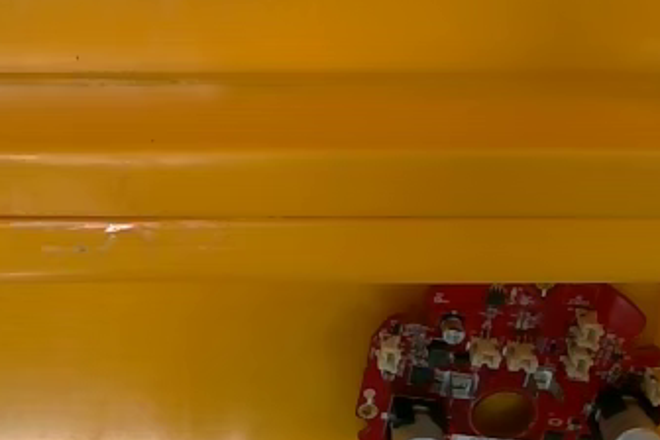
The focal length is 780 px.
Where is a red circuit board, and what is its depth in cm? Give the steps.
Position in the image: (523, 376)
Opposite edges: (366, 368), (640, 381)
Size in the image = √((640 - 366)² + (381 - 368)²) = 274 px
True size ≈ 8.3 cm
Distance from the camera = focal length · true size / size in the image = 780 · 8.3 / 274 = 23.6 cm
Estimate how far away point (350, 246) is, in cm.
16.7
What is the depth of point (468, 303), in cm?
22.5
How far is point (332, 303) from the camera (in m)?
0.238
